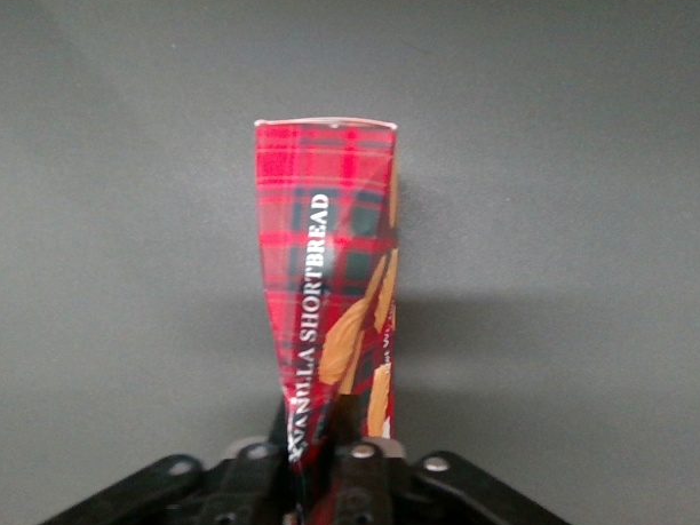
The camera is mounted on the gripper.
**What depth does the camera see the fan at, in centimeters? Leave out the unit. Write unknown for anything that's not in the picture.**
unknown

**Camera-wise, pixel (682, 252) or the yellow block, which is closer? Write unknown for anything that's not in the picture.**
unknown

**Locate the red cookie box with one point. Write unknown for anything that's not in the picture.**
(328, 279)

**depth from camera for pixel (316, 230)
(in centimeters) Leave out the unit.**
11.5

